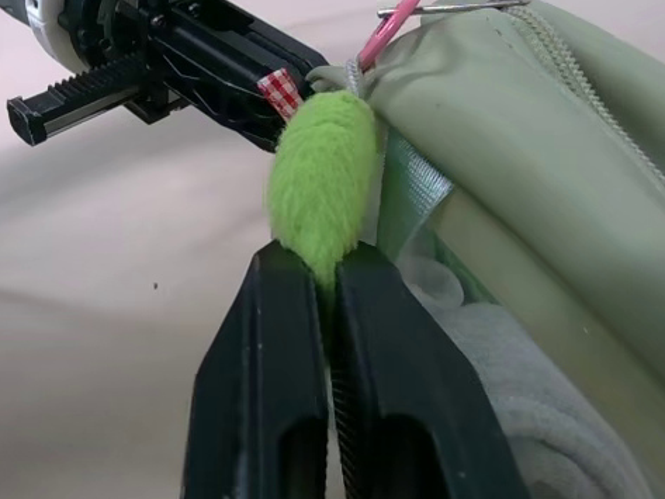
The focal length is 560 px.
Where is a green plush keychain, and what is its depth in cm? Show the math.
Location: (324, 179)
Edges: (270, 173), (371, 199)
Size in pixels = √((371 − 270)² + (199 − 173)²) = 104 px
Physical size ≈ 1.7 cm
Depth = focal length × physical size / size in pixels = 560 × 1.7 / 104 = 9.2 cm
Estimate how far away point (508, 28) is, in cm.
12.4
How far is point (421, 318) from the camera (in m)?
0.071
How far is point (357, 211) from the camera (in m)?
0.089
